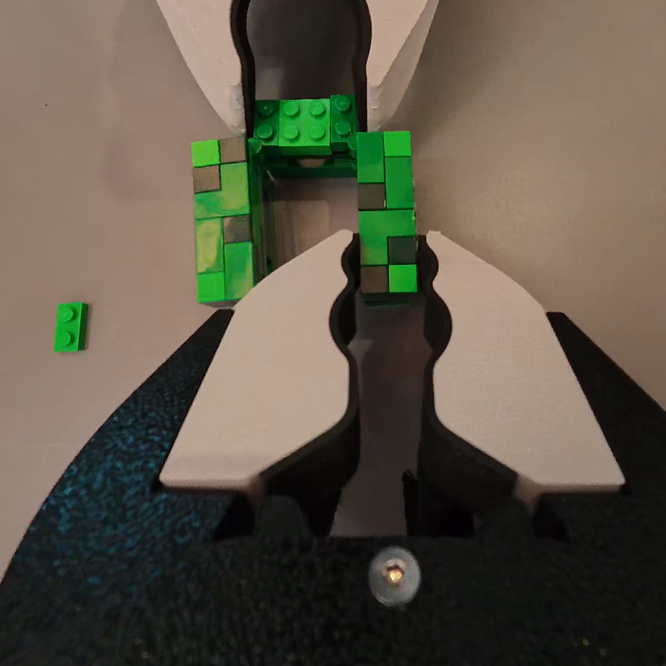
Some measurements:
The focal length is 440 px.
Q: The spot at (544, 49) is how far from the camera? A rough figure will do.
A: 15 centimeters
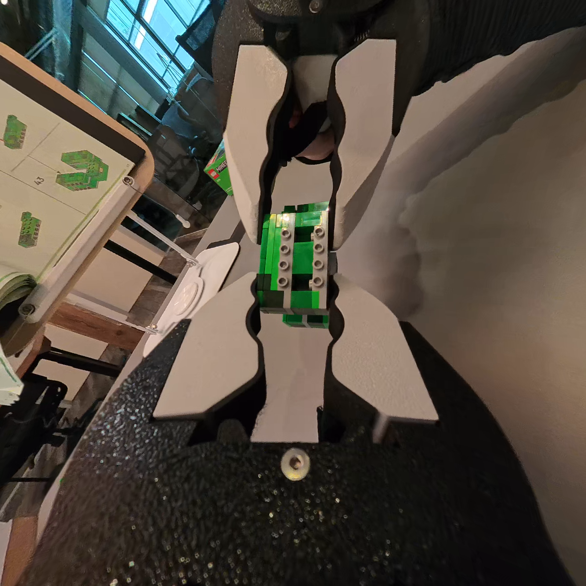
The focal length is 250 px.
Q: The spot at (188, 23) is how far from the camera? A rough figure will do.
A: 385 centimeters
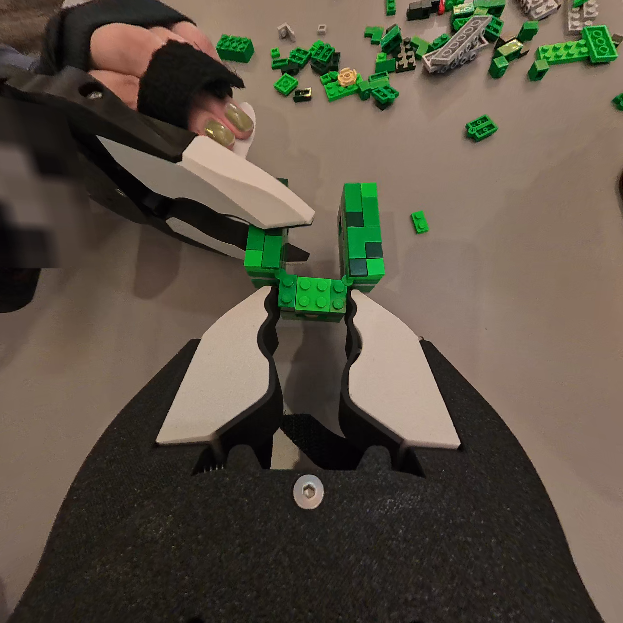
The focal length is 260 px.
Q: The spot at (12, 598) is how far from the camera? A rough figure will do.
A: 17 centimeters
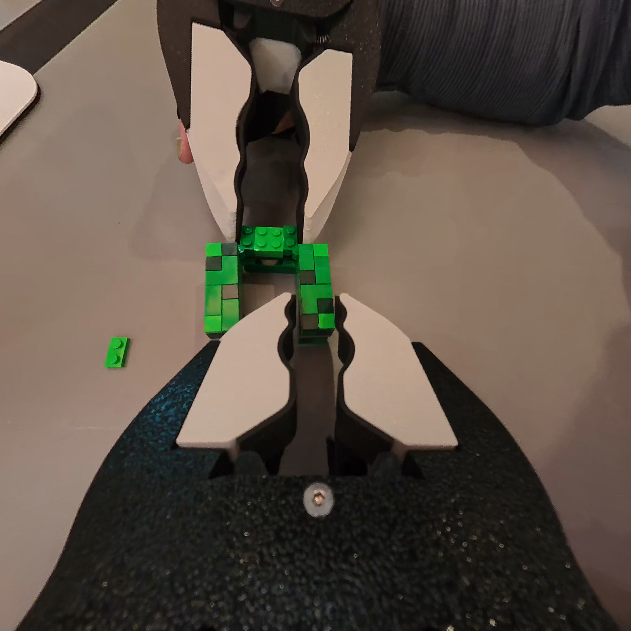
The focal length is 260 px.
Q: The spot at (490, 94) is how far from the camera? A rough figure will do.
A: 23 centimeters
